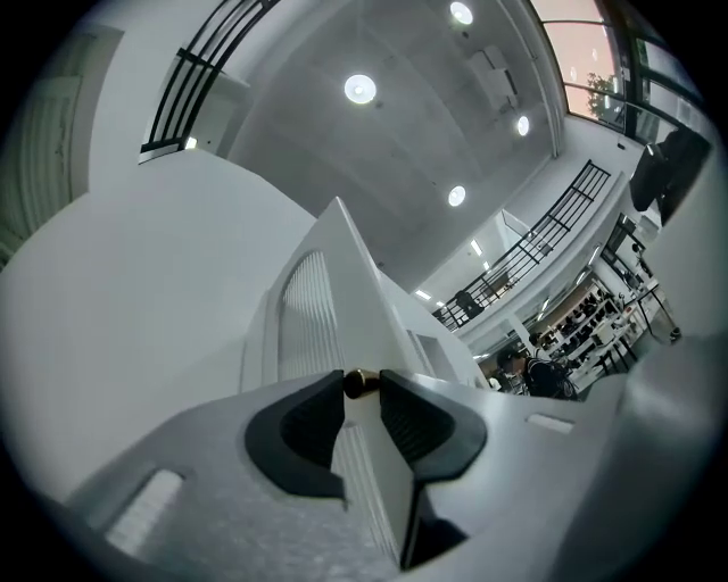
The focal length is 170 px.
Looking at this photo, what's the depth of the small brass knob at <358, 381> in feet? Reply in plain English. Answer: The estimated depth of the small brass knob at <358, 381> from the camera is 0.4 ft.
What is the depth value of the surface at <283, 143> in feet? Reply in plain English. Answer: The z-distance from the camera to the surface at <283, 143> is 10.0 ft.
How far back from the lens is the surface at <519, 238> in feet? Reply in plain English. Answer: The distance from the camera to the surface at <519, 238> is 14.8 ft.
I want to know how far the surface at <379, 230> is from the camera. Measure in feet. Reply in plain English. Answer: Measured from the camera, the surface at <379, 230> is 16.9 ft away.
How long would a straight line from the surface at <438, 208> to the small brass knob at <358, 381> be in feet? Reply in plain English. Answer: The surface at <438, 208> and the small brass knob at <358, 381> sit about 19.2 ft from each other.
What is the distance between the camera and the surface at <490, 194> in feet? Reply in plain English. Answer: Along the camera's viewing axis, the surface at <490, 194> is 14.2 ft out.
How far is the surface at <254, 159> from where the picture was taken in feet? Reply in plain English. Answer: The distance from the camera to the surface at <254, 159> is 10.0 ft.
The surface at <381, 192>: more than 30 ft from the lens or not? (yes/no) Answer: no
